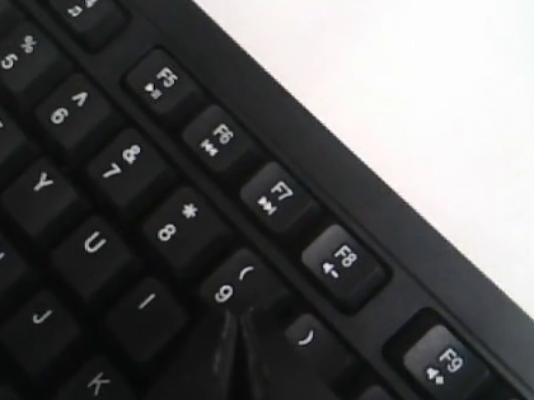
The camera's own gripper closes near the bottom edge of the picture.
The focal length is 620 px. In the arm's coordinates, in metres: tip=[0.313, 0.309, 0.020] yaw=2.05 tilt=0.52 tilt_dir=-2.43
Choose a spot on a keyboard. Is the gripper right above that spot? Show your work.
Keyboard: pixel (68, 174)
Going straight down, the gripper lands at: (240, 385)
Error right in the picture ≈ -0.040 m
Error up in the picture ≈ 0.044 m
Picture right, in the arm's axes = (cos(yaw), sin(yaw)) = (cos(2.05), sin(2.05)) = (-0.461, 0.887)
Picture up, in the arm's axes = (-sin(yaw), cos(yaw)) = (-0.887, -0.461)
Move = error right * picture right + error up * picture up = -0.040 * (-0.461, 0.887) + 0.044 * (-0.887, -0.461) = (-0.021, -0.056) m
Target = tip + move = (0.313, 0.309) + (-0.021, -0.056) = (0.292, 0.253) m
Length of the move = sqrt((-0.021)^2 + (-0.056)^2) = 0.060 m
Lined up (within 0.02 m)? 0.060 >= 0.02, so no
